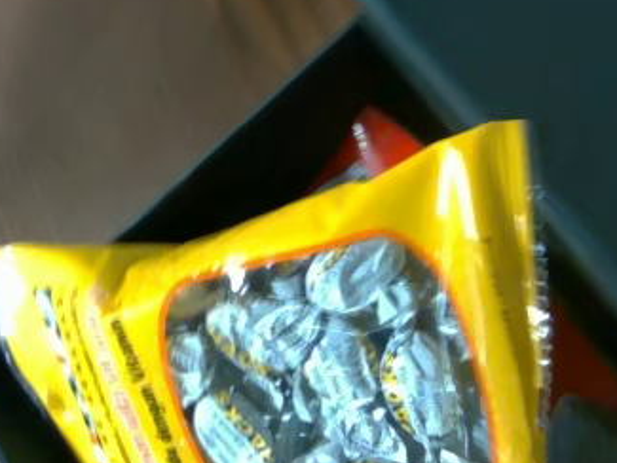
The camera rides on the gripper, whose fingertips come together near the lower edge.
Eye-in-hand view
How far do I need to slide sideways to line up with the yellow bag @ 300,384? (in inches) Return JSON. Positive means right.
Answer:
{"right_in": 0.6}
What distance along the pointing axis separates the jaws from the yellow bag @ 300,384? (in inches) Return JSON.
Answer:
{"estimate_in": 2.0}
